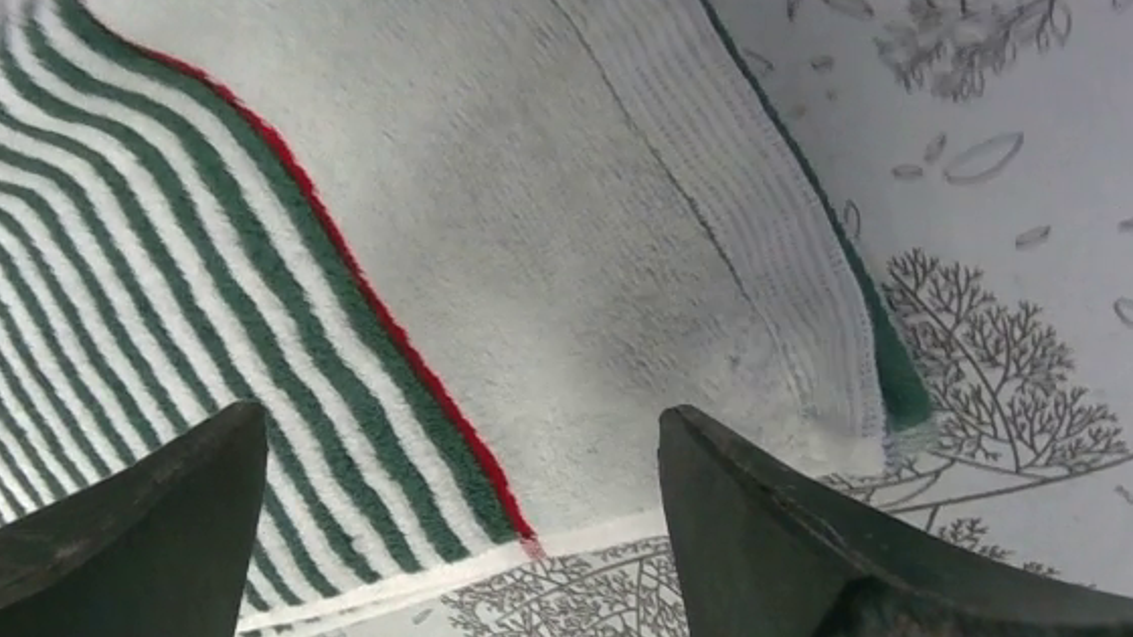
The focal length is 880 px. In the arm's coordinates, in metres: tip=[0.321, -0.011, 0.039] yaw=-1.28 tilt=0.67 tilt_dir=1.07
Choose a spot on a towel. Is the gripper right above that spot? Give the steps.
Towel: at (359, 172)
Where the gripper would land: (536, 348)
Gap right in the picture ~ -0.040 m
Gap up in the picture ~ 0.030 m
Picture right, in the arm's axes = (cos(yaw), sin(yaw)) = (cos(-1.28), sin(-1.28)) = (0.287, -0.958)
Picture up, in the arm's axes = (-sin(yaw), cos(yaw)) = (0.958, 0.287)
Move = gap right * picture right + gap up * picture up = -0.040 * (0.287, -0.958) + 0.030 * (0.958, 0.287) = (0.017, 0.047) m
Target = tip + move = (0.321, -0.011) + (0.017, 0.047) = (0.338, 0.036) m
Length of the move = sqrt(0.017**2 + 0.047**2) = 0.050 m
Lined up (within 0.02 m)? 0.050 >= 0.02, so no
